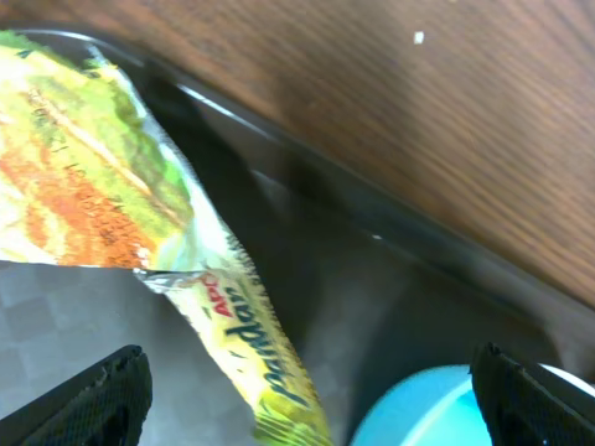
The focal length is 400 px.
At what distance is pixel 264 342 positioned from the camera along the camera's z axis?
0.392 feet

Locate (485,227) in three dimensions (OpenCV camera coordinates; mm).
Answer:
(94, 2, 198)

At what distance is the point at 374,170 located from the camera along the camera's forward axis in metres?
0.18

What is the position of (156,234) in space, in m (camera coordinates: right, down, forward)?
(-0.031, 0.003, 0.090)

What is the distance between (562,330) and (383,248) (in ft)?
0.36

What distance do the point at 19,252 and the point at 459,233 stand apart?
6.84 inches

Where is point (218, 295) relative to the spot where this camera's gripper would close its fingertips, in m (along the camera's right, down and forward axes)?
(-0.024, -0.013, 0.019)

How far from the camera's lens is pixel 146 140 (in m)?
0.10

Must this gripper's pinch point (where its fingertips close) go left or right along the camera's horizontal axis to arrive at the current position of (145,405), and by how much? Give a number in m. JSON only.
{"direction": "left", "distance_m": 0.038}

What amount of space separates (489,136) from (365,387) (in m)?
0.14

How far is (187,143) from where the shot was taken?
15.7 centimetres

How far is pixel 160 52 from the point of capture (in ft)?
0.53

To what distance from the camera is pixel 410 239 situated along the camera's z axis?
0.581 ft

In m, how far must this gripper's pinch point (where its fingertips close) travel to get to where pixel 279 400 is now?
0.03

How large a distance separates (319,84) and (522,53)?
123mm

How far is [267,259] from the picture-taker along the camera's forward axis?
0.16 m

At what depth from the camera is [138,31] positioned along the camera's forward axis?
15.8 centimetres

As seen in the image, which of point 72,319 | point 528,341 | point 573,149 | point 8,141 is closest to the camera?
point 8,141

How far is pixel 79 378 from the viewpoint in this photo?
0.247 ft

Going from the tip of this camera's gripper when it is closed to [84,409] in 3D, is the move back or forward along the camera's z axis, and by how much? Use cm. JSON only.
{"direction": "back", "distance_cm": 2.4}

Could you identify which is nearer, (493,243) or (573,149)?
(493,243)

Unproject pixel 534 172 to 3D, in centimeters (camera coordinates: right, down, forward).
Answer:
(12.7, -2.7, 21.1)

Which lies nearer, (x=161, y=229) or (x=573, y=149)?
(x=161, y=229)

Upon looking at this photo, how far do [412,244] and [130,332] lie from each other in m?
0.12

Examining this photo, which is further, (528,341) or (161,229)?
(528,341)

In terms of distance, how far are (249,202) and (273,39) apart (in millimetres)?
73

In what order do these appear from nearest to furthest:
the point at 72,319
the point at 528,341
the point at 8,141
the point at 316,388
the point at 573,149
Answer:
the point at 8,141 < the point at 72,319 < the point at 316,388 < the point at 528,341 < the point at 573,149
